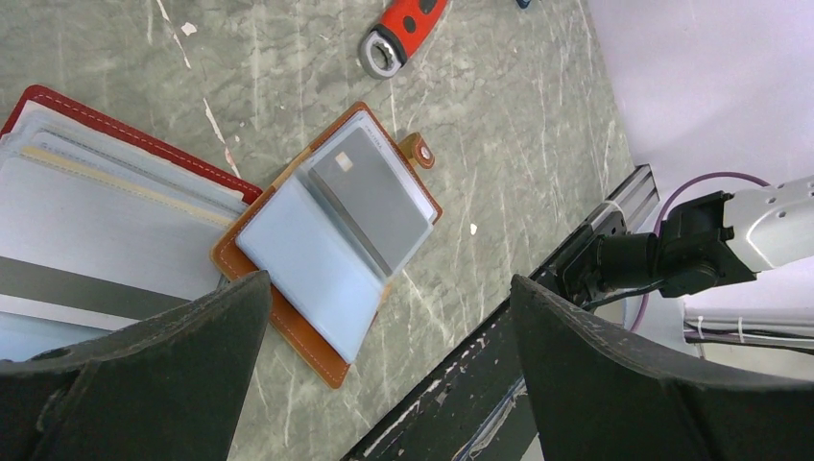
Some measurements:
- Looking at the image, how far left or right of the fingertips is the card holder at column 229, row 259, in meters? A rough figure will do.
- 0.07 m to the left
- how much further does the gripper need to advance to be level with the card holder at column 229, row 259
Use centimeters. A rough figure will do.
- 3 cm
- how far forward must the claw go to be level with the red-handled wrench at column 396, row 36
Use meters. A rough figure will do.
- 0.22 m
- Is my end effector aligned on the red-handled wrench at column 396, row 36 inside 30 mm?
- yep
